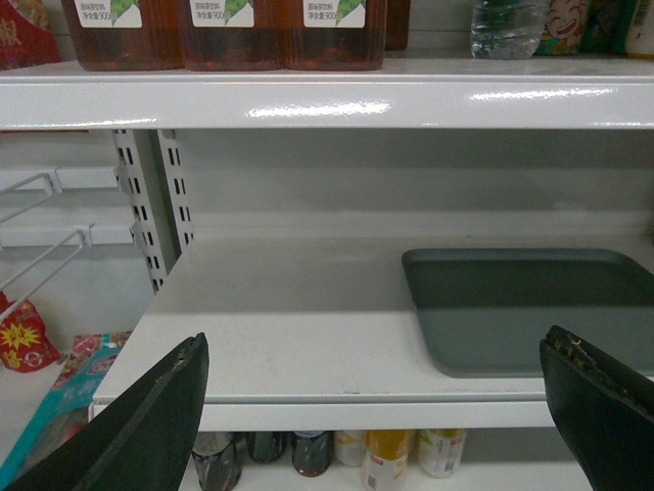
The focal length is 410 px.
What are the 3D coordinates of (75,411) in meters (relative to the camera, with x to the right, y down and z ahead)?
(-0.394, 0.238, 0.617)

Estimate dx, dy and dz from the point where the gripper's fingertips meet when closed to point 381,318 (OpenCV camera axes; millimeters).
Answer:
(46, 57, 408)

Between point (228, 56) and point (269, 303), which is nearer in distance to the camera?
point (228, 56)

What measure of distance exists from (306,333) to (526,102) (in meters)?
0.332

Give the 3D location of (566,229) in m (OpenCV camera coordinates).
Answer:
(0.383, -0.040, 0.689)

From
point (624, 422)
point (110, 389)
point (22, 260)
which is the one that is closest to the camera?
point (624, 422)

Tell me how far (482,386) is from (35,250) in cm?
70.5

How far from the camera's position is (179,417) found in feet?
0.281

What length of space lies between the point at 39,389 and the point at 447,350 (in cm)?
68.9

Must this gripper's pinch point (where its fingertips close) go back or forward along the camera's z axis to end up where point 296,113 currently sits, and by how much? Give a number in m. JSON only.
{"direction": "forward", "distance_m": 0.167}

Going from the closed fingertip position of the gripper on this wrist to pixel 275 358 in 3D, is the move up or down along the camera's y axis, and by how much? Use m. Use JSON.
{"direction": "down", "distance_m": 0.091}

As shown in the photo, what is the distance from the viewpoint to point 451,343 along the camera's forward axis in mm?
464

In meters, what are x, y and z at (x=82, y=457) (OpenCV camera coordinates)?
(-0.040, 0.032, 0.064)

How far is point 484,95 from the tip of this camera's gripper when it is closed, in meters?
0.217

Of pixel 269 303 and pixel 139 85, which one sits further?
pixel 269 303

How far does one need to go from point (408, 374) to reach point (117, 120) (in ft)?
1.122

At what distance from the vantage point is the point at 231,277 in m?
0.593

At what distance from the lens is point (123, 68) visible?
0.920ft

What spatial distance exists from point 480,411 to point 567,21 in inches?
15.92

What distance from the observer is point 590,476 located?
0.087 meters

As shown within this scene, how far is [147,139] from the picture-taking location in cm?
62.8

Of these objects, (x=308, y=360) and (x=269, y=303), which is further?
(x=269, y=303)

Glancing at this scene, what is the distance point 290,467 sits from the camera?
24.91 inches

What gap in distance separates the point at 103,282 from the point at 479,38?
2.252 feet

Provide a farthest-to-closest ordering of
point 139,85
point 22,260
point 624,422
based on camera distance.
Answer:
point 22,260, point 139,85, point 624,422

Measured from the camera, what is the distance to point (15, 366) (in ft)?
2.396

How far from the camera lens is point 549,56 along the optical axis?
0.422 m
